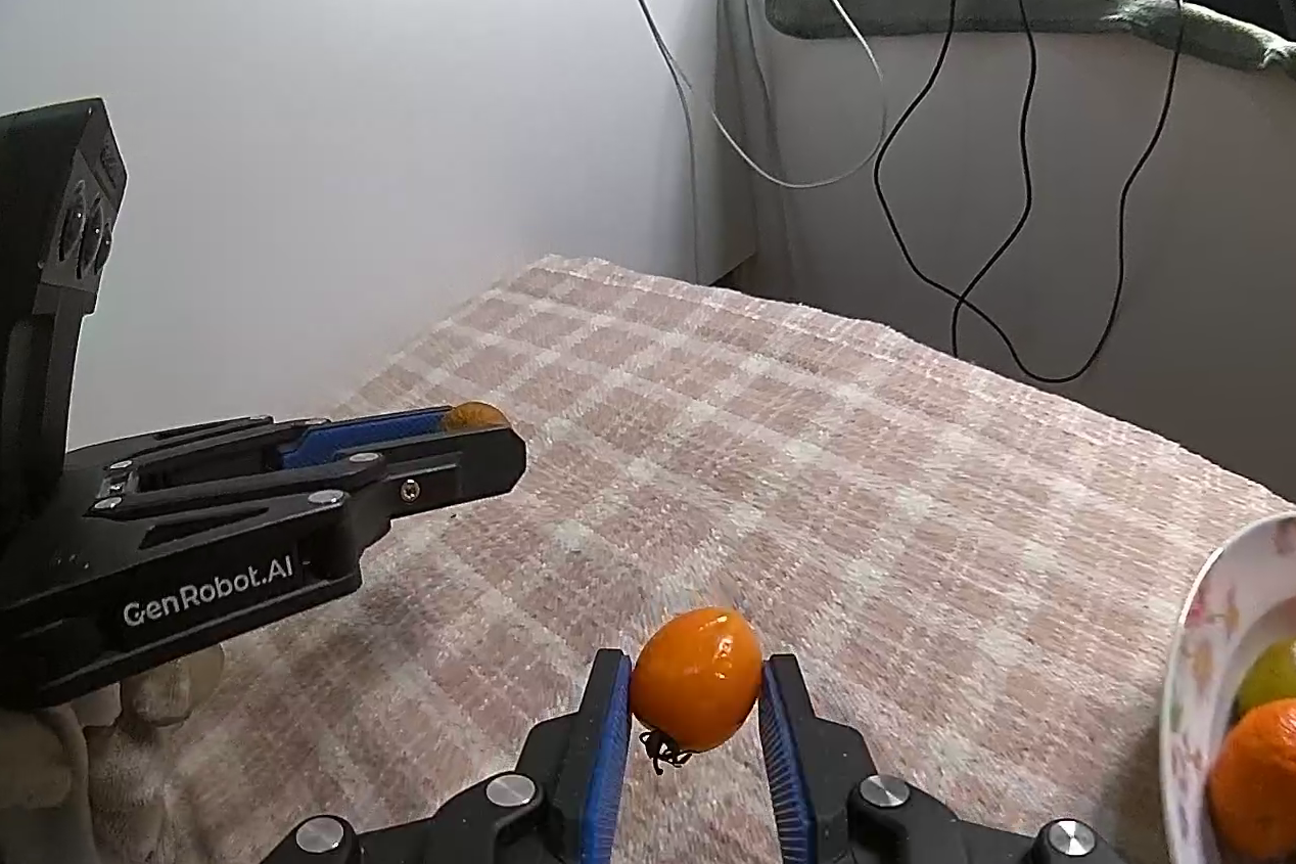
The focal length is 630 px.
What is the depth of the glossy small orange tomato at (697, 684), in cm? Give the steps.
Real size ≈ 2.5 cm
Opposite edges: (668, 621), (724, 742)
Size in the image = √((724 − 668)² + (742 − 621)²) = 133 px
Depth = focal length × real size ÷ size in the image = 630 × 2.5 ÷ 133 = 11.8 cm
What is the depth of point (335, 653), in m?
0.20
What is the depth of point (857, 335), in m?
0.28
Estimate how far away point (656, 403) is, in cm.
26.9
